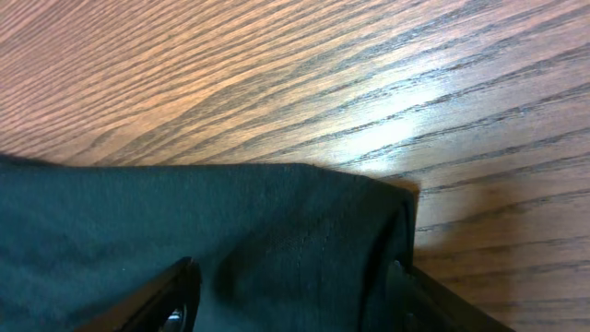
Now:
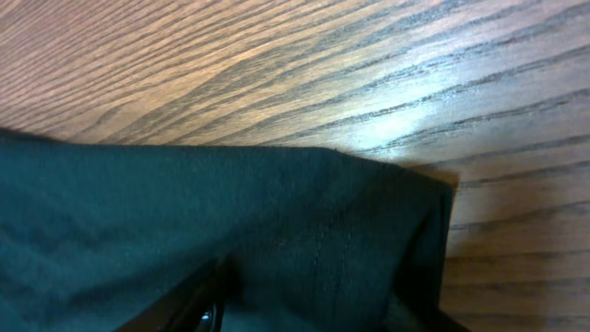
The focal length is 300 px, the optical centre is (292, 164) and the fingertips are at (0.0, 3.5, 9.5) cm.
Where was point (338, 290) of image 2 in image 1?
[320, 288]
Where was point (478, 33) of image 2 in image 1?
[430, 61]
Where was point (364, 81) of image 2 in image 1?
[337, 103]
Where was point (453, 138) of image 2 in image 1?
[414, 151]
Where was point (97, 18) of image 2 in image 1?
[90, 48]
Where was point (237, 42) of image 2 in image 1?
[223, 70]
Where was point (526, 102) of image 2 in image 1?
[472, 119]
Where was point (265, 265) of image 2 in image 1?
[254, 271]
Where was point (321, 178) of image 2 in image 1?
[301, 190]
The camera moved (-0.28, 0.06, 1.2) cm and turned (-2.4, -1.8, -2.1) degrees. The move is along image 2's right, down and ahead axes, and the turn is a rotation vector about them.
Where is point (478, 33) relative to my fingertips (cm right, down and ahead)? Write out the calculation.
In image 1: (430, 61)
Lens distortion: small
Corrected for the turn = (430, 61) rotated by (2.4, 1.8, 2.1) degrees = (448, 51)
Parallax in x = 448 - 478 = -30 px
Pixels from centre = 448 - 292 = 156 px
Depth = (focal length × move right - pixels from centre × move ahead) / parallax = (300 × (-0.28) - 156 × 1.2) / (-30) = (-84 - 187.2) / (-30) = -271.2 / (-30) = 9.0 cm
Right of the camera = (x - centre x) × depth / focal length = (478 - 292) × 9.0 / 300 = 5.6 cm
Down from the camera = (y - centre y) × depth / focal length = (33 - 164) × 9.0 / 300 = -3.9 cm
From the fingertips = (right, down, depth) - fingertips = (5.6, -3.9, 9.0) - (0.0, 3.5, 9.5) = (5.6, -7.4, -0.5) cm
If I closed now, would that point be between the fingertips? no
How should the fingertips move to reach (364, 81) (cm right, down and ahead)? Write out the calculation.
In image 1: (337, 103)
Lens distortion: small
Corrected for the turn = (337, 103) rotated by (2.4, 1.8, 2.1) degrees = (350, 91)
Parallax in x = 350 - 364 = -14 px
Pixels from centre = 350 - 292 = 58 px
Depth = (focal length × move right - pixels from centre × move ahead) / parallax = (300 × (-0.28) - 58 × 1.2) / (-14) = (-84 - 69.6) / (-14) = -153.6 / (-14) = 11.0 cm
Right of the camera = (x - centre x) × depth / focal length = (364 - 292) × 11.0 / 300 = 2.6 cm
Down from the camera = (y - centre y) × depth / focal length = (81 - 164) × 11.0 / 300 = -3.0 cm
From the fingertips = (right, down, depth) - fingertips = (2.6, -3.0, 11.0) - (0.0, 3.5, 9.5) = (2.6, -6.5, 1.5) cm
If I closed now, would that point be between the fingertips? no
